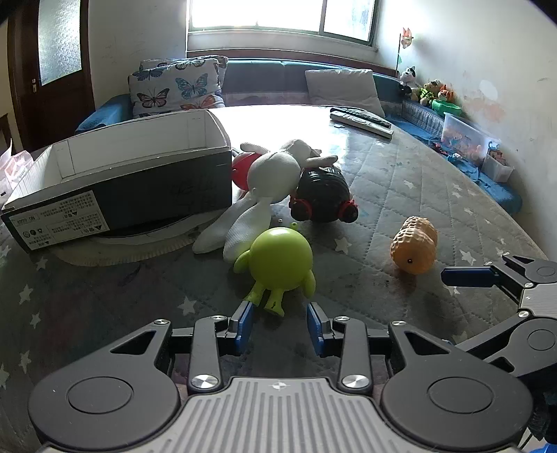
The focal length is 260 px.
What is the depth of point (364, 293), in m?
0.22
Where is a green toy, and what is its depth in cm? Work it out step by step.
Pixel: (279, 259)
Edges: (251, 288), (311, 248)
Span in the image = sqrt((311 - 251)^2 + (288 - 248)^2) = 72 px
Actual span ≈ 5.3 cm
Distance from the camera = focal length * actual span / span in the image = 260 * 5.3 / 72 = 19.1 cm
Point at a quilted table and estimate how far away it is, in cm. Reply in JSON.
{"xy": [400, 181], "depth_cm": 37.9}
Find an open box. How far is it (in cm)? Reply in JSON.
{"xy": [139, 174], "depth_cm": 21.3}
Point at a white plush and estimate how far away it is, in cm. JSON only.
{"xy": [265, 188], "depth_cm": 24.4}
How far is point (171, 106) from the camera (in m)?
1.35
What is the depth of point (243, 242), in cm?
21.0
